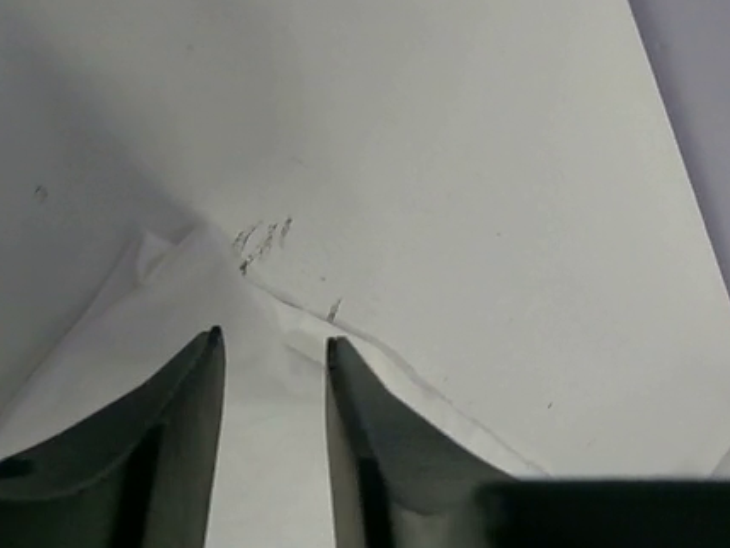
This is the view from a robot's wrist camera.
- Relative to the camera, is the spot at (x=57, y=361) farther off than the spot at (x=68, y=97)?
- Yep.
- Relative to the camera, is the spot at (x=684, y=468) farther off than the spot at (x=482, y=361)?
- Yep.
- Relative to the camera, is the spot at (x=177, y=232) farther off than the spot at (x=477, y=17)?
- Nope.
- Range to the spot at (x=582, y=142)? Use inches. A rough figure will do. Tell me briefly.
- It's roughly 12 inches from the lens.
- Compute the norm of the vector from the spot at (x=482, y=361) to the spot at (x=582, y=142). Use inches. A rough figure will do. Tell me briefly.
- I'd say 4 inches.
